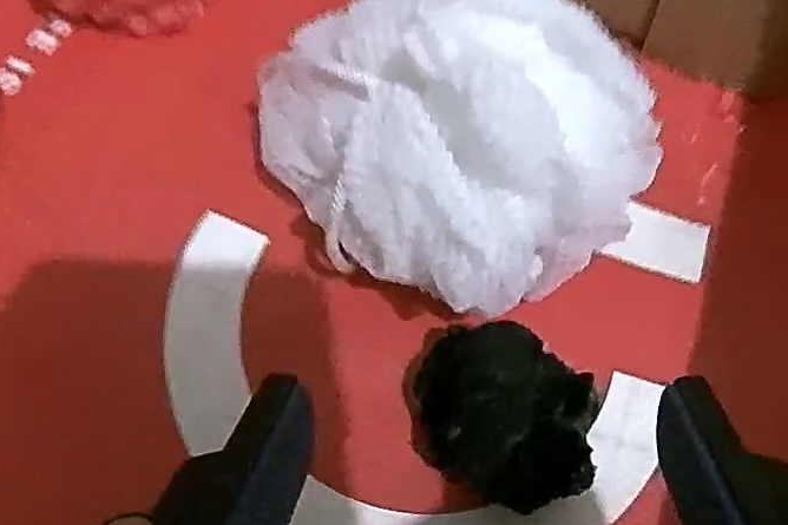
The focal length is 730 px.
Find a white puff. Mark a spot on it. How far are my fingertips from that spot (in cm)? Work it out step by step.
Where the fingertips would meet: pixel (485, 406), depth ≈ 12.9 cm
White puff: pixel (463, 131), depth ≈ 15.2 cm
Ahead = object depth - fingertip depth = 15.2 - 12.9 = 2.3 cm
Right of the fingertips ≈ -0.5 cm
Down from the fingertips ≈ -5.2 cm
Straight-line distance = √(ahead² + right² + down²) = √(2.3² + (-0.5)² + (-5.2)²) = 5.7 cm
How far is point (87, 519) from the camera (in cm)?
14.4
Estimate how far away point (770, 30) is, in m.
0.222
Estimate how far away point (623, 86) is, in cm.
16.8
